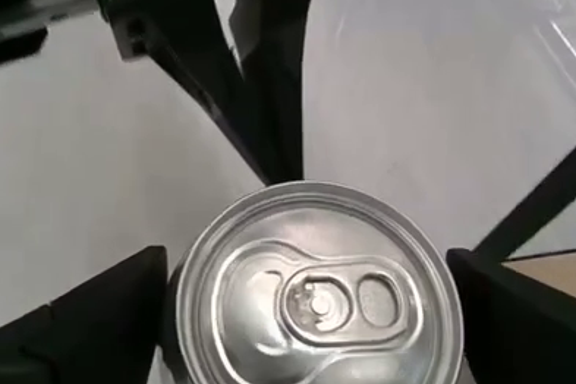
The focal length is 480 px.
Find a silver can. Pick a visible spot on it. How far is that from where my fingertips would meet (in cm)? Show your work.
Where the fingertips would meet: at (310, 268), depth ≈ 10.9 cm
Silver can: at (311, 358), depth ≈ 8.4 cm
Ahead = object depth - fingertip depth = 8.4 - 10.9 = -2.5 cm
Right of the fingertips ≈ -0.2 cm
Down from the fingertips ≈ 1.2 cm
Straight-line distance = sqrt(ahead^2 + right^2 + down^2) = sqrt((-2.5)^2 + (-0.2)^2 + 1.2^2) = 2.8 cm
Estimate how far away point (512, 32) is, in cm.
33.5
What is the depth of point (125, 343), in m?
0.081
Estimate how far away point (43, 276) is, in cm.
22.3
